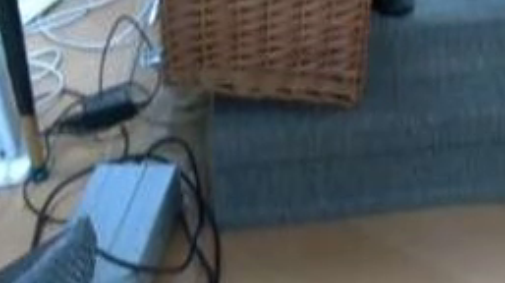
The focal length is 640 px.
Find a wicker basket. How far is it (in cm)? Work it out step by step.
Position in the image: (264, 6)
Endpoints: (163, 6), (369, 23)
Apparent size = √((369 − 163)² + (23 − 6)²) = 207 px
Actual size ≈ 28.8 cm
Depth = focal length × actual size ÷ apparent size = 640 × 28.8 ÷ 207 = 89.0 cm
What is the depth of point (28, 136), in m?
1.053
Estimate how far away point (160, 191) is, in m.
0.955
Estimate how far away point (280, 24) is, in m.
0.896
